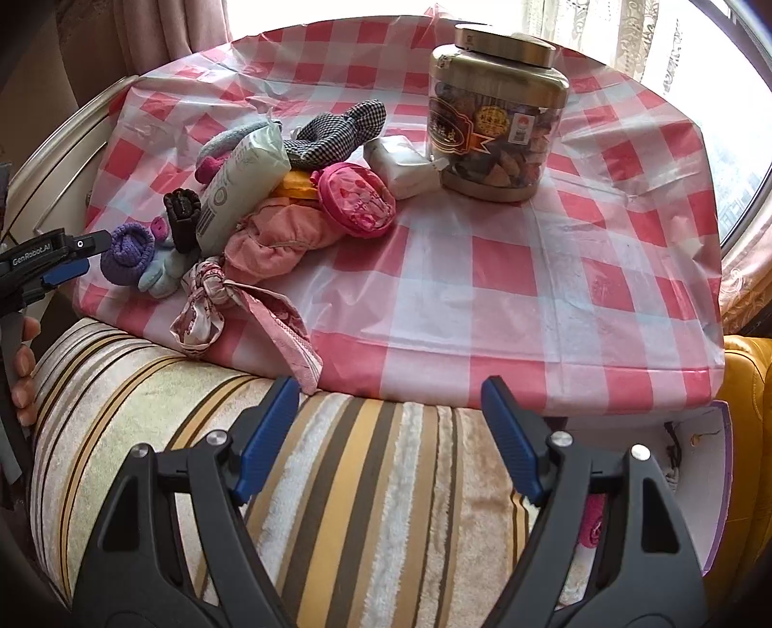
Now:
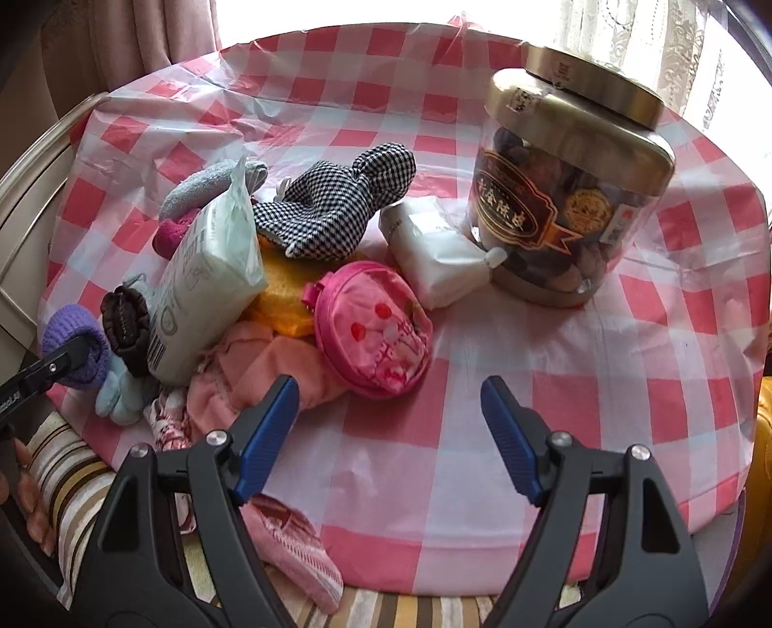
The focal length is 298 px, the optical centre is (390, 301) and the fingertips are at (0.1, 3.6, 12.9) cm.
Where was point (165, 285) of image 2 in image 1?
[216, 182]
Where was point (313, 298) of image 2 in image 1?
[317, 177]
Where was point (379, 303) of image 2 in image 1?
[358, 179]
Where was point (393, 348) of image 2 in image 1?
[367, 205]
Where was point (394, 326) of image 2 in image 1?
[367, 193]
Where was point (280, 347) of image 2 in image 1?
[294, 207]
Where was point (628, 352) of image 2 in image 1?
[563, 237]
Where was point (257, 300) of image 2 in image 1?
[281, 183]
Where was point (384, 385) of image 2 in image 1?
[360, 224]
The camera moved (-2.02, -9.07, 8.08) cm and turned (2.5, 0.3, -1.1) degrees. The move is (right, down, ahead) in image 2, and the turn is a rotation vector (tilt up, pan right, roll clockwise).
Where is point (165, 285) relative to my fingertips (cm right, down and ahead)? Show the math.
In image 1: (216, 182)
Lens distortion: too large to triangulate
Depth ≈ 14.2 cm
Right of the camera ≈ -13.7 cm
Down from the camera ≈ -0.9 cm
From the fingertips = (right, down, depth) - fingertips = (-13.7, -0.9, 14.2) - (0.1, 3.6, 12.9) = (-13.8, -4.5, 1.3) cm
Between the fingers? no
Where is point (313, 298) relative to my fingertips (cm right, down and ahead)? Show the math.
In image 1: (317, 177)
Lens distortion: too large to triangulate
Depth ≈ 14.7 cm
Right of the camera = (x - centre x) · depth / focal length = (313 - 390) · 14.7 / 298 = -3.8 cm
Down from the camera = (y - centre y) · depth / focal length = (298 - 301) · 14.7 / 298 = -0.1 cm
From the fingertips = (right, down, depth) - fingertips = (-3.8, -0.1, 14.7) - (0.1, 3.6, 12.9) = (-3.9, -3.7, 1.8) cm
Between the fingers? no
